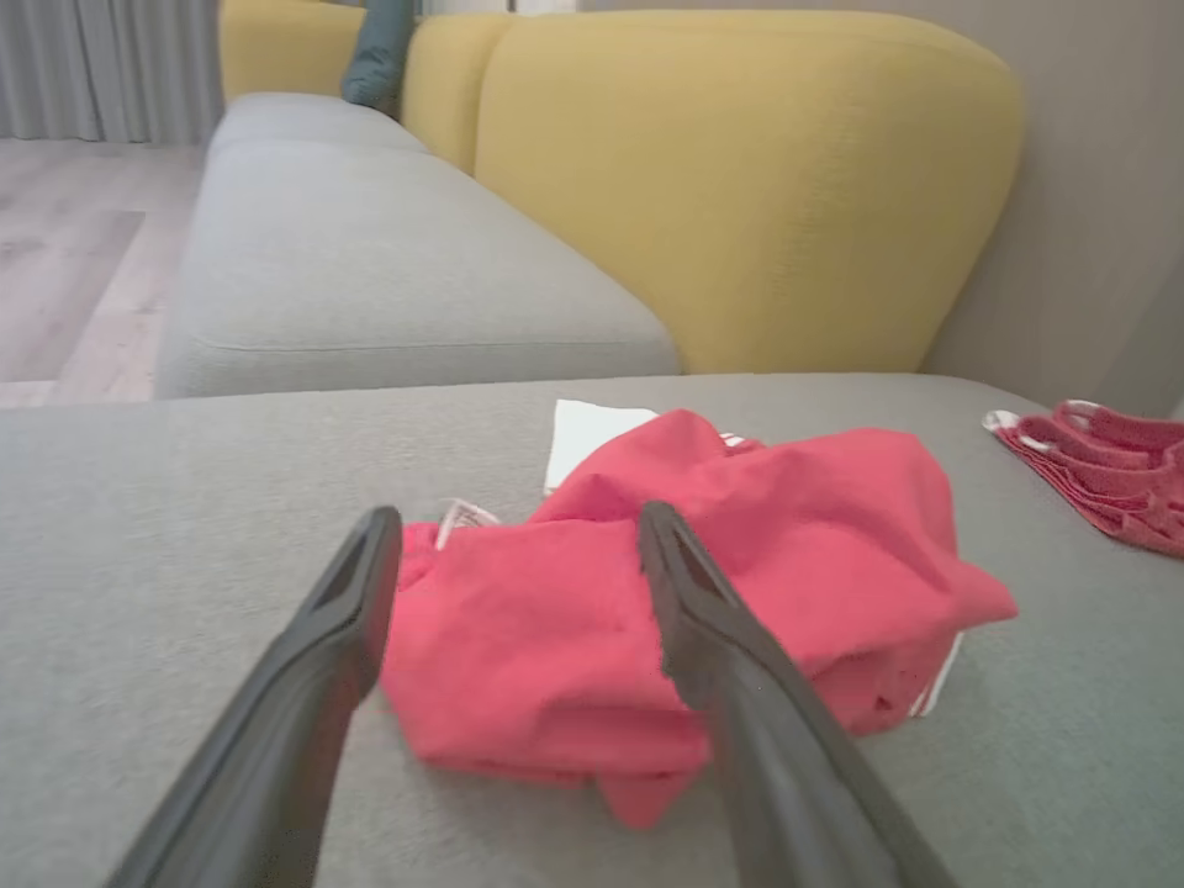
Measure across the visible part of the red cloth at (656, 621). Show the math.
True size ≈ 18.1 cm
Edge pixels: (403, 730), (950, 497)
Apparent size = √((950 − 403)² + (730 − 497)²) = 595 px
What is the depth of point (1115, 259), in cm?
60.3
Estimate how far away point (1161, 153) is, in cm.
55.7
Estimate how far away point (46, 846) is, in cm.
16.6
